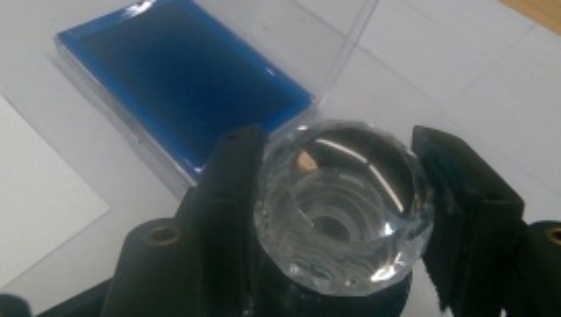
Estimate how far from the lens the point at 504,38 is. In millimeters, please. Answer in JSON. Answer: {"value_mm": 334}
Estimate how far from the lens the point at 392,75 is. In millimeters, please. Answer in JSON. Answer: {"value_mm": 297}
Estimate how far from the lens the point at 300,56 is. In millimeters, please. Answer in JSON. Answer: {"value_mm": 268}
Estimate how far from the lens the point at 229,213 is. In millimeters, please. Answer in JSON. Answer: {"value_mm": 79}
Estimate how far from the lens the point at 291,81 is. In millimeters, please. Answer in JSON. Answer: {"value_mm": 261}
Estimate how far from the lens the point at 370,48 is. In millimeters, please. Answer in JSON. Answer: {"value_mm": 311}
